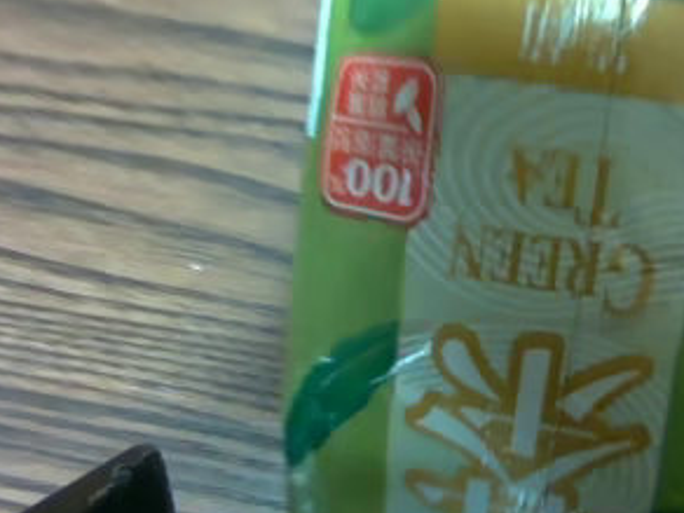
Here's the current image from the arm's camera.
Prompt: How much deeper does the surface at (167, 284) sit in the image than the surface at (371, 17)? Answer in inches.
Response: 2.3

Prompt: Depth to the surface at (134, 329), please. Answer in inches.
Response: 5.2

Prompt: What's the straight distance from the surface at (382, 148) over to the surface at (134, 329)? Answer in inches.
Response: 2.9

